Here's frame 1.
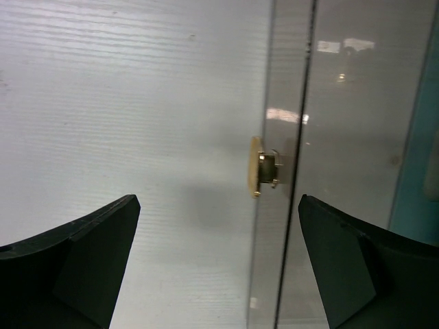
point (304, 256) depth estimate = 23.7 cm
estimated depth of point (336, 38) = 19.3 cm
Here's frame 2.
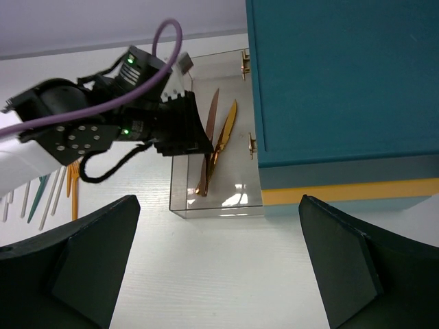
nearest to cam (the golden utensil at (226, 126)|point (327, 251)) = point (327, 251)
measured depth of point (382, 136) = 24.8 cm
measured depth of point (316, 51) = 30.1 cm
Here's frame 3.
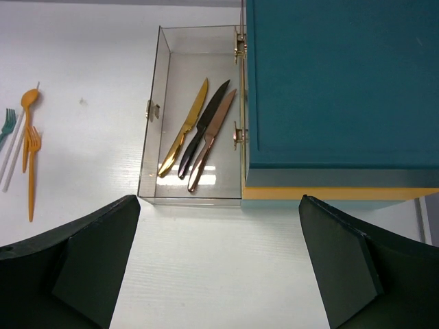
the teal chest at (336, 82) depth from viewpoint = 25.9 cm
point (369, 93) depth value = 25.4 cm
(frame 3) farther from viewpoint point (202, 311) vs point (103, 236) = point (202, 311)
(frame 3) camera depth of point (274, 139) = 24.3 cm
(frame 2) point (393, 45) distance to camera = 28.5 cm
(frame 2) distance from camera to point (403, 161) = 24.8 cm
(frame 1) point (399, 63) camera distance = 20.1 cm
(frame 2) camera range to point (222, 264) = 44.9 cm
